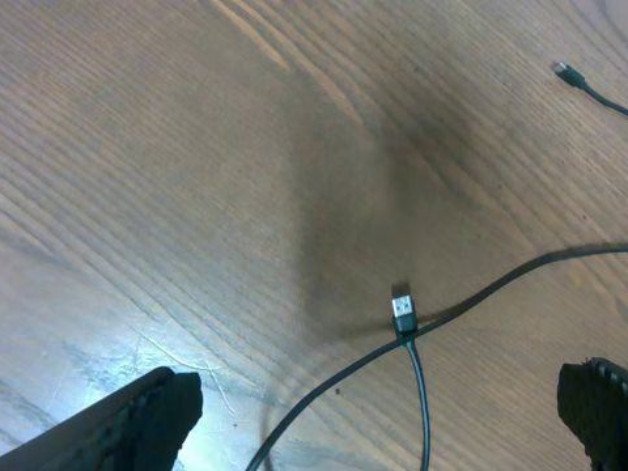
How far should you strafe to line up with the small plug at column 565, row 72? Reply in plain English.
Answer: Measured sideways from the fingers, the position of the small plug at column 565, row 72 is 0.155 meters to the right.
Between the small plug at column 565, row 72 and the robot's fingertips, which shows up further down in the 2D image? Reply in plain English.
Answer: The robot's fingertips are further down in the 2D image.
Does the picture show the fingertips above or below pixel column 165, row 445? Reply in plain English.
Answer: The fingertips appear above pixel column 165, row 445 in the picture.
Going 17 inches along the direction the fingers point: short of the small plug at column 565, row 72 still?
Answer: no
